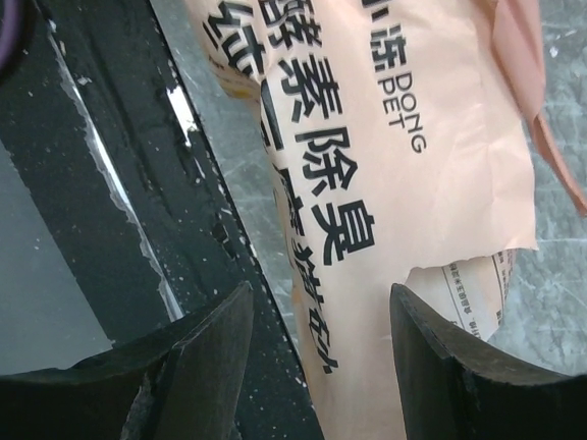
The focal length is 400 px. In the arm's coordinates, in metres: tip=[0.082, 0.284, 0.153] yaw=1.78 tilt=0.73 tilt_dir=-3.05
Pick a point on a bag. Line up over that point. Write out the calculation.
Bag: pixel (388, 104)
Where the gripper would land: (318, 288)
Error right in the picture ≈ 0.029 m
Error up in the picture ≈ 0.070 m
Picture right, in the arm's axes = (cos(yaw), sin(yaw)) = (cos(1.78), sin(1.78)) = (-0.208, 0.978)
Picture up, in the arm's axes = (-sin(yaw), cos(yaw)) = (-0.978, -0.208)
Move = error right × picture right + error up × picture up = 0.029 × (-0.208, 0.978) + 0.070 × (-0.978, -0.208) = (-0.074, 0.014) m
Goal = tip + move = (0.082, 0.284) + (-0.074, 0.014) = (0.008, 0.298) m
Distance to move = √((-0.074)² + 0.014²) = 0.075 m
Already lined up (within 0.02 m)? 0.075 ≥ 0.02, so no
